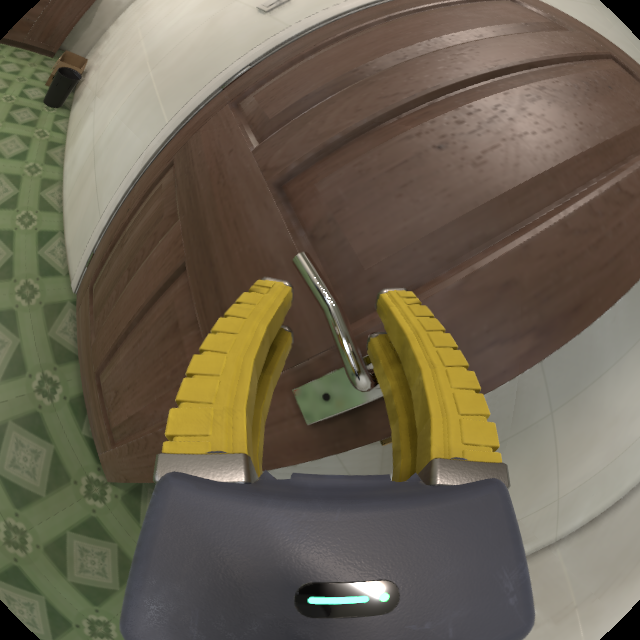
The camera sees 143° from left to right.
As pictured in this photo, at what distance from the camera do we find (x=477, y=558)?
0.096ft

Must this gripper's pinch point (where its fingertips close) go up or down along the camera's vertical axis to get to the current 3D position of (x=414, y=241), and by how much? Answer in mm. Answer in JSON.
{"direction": "up", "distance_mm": 78}

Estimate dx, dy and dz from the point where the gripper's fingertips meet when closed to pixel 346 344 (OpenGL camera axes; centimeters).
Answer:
(1.1, -1.7, -3.4)

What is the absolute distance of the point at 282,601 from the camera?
2.5 cm

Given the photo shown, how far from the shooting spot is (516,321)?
0.18m

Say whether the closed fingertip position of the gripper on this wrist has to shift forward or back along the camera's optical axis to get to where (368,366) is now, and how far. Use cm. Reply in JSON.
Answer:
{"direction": "forward", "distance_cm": 7.9}

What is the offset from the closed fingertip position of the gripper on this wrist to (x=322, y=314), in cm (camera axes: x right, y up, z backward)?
(-0.5, 0.6, -11.5)

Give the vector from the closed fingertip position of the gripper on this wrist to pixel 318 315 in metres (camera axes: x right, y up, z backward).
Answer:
(-0.009, 0.005, -0.117)

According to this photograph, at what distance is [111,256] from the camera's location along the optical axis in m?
0.56

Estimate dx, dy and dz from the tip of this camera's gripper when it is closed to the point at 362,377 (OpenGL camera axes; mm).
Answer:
(23, -40, -29)

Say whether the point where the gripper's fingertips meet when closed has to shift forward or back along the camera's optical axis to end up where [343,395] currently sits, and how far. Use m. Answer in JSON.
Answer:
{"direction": "forward", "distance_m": 0.093}

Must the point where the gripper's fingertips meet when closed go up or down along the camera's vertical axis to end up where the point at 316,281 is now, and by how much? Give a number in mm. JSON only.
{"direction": "up", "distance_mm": 31}

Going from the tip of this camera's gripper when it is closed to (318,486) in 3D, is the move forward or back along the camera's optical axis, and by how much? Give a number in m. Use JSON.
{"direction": "back", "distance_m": 0.096}

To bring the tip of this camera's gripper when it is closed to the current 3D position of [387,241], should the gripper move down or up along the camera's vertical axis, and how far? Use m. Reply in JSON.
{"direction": "up", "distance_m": 0.079}

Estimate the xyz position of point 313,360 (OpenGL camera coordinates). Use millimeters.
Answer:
(-7, -42, -261)

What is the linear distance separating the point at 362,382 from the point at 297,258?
11.2 centimetres

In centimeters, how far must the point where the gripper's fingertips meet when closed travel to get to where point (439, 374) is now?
7.5

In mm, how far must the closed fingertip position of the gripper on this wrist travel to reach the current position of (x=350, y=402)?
121
